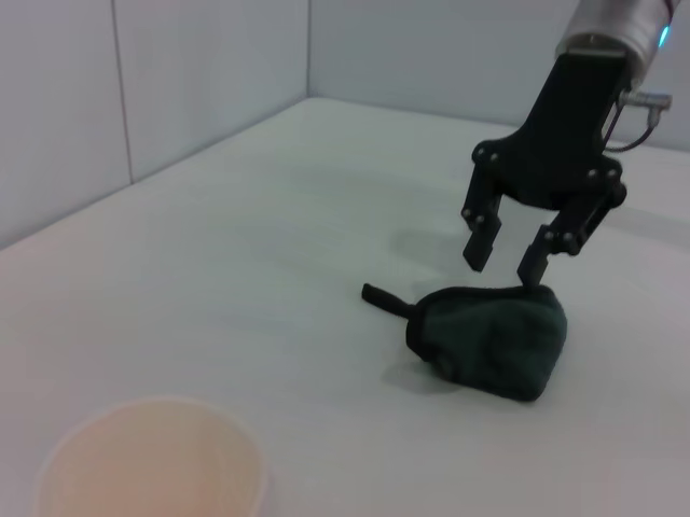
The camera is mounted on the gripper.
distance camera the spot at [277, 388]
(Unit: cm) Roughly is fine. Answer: 37 centimeters
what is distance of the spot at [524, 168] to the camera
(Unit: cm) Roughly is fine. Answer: 38 centimeters
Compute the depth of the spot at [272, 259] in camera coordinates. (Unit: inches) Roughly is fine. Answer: 20 inches
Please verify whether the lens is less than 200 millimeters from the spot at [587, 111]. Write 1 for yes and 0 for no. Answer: 0
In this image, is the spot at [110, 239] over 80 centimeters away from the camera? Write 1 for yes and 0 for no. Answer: 0
